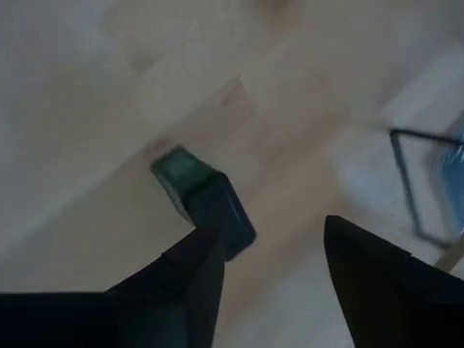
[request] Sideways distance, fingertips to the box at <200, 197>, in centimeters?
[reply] 3.7 cm to the left
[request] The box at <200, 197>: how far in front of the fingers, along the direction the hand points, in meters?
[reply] 0.069 m
